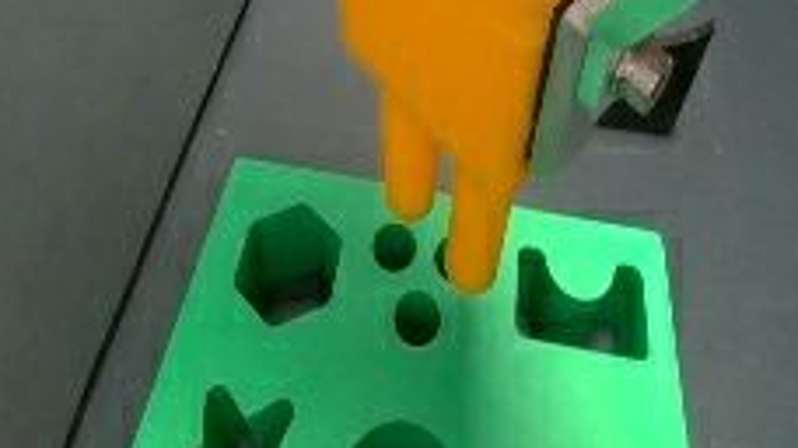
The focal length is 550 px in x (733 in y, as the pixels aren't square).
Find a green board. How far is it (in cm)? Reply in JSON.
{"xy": [323, 334], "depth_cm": 25.1}
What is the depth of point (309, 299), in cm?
31.2
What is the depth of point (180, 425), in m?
0.229
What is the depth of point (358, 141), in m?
0.374
